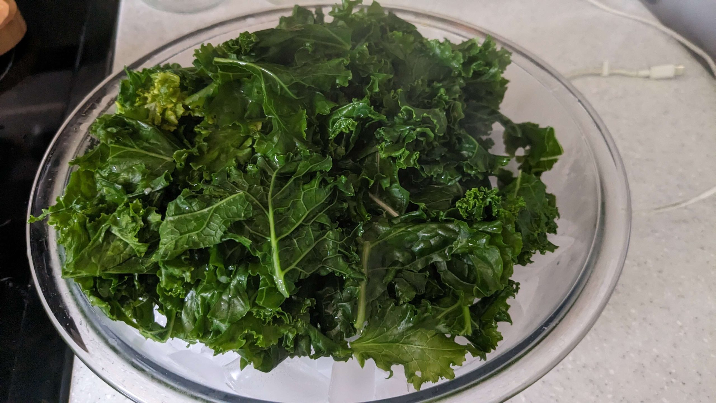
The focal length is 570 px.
**Question:** Tell me the width of the white electrical cord at (643, 73) in the real world.
**Answer:** 0.004 meters.

**Question:** If I'm looking through this camera, how far away is the white electrical cord at (643, 73)?
**Answer:** 0.365 meters.

